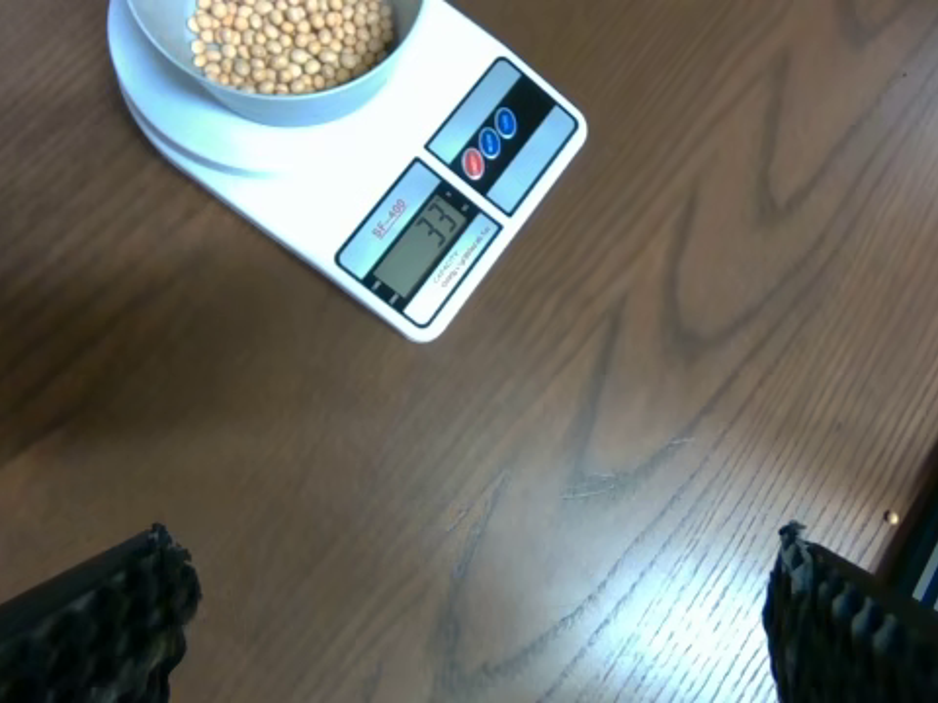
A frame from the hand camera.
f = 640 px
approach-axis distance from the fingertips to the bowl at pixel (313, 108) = 20.9 cm
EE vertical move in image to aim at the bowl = up
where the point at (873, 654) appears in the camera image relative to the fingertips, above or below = below
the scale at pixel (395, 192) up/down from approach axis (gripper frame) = up: 0.6 cm
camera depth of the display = 31.3 cm
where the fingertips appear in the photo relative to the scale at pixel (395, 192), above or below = below
